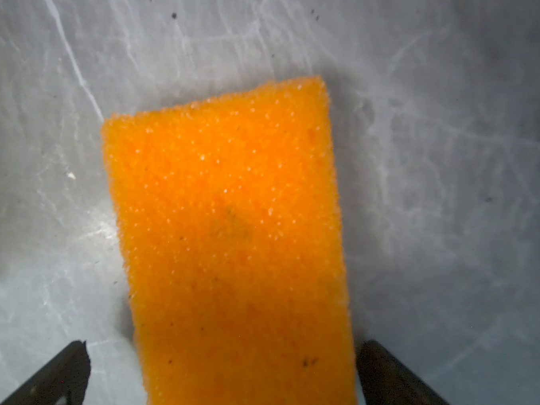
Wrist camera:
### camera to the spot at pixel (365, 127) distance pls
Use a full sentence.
Measured from the camera, the spot at pixel (365, 127) is 98 mm away.

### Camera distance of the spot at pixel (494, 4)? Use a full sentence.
The distance between the lens and the spot at pixel (494, 4) is 94 mm.

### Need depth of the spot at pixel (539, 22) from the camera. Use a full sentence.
The camera is separated from the spot at pixel (539, 22) by 95 mm.

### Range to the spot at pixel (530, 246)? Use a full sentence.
The spot at pixel (530, 246) has a depth from the camera of 102 mm.

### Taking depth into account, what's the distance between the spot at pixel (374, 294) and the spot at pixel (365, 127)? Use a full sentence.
Going straight from the spot at pixel (374, 294) to the spot at pixel (365, 127) covers 55 mm.

